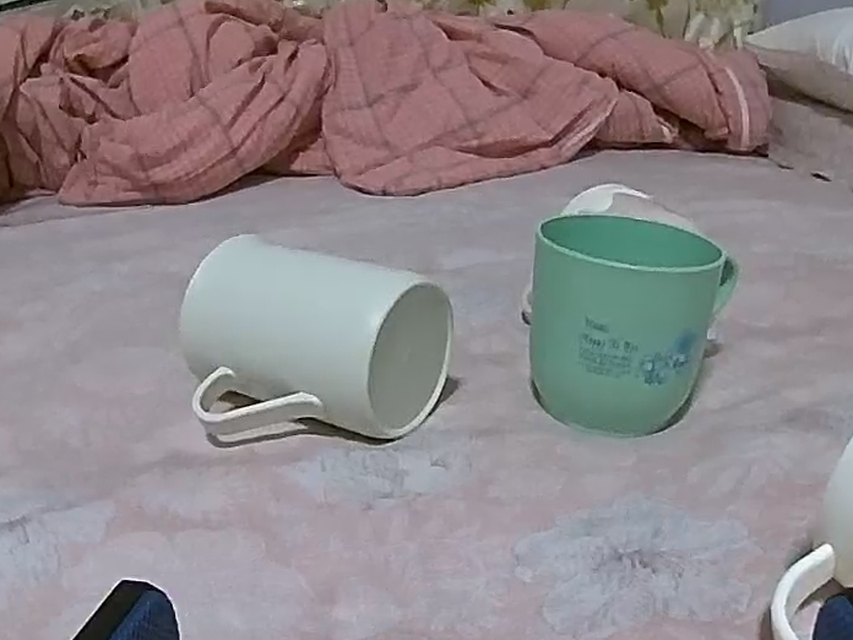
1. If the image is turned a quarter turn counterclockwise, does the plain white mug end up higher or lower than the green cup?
lower
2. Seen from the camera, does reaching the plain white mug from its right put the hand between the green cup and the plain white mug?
yes
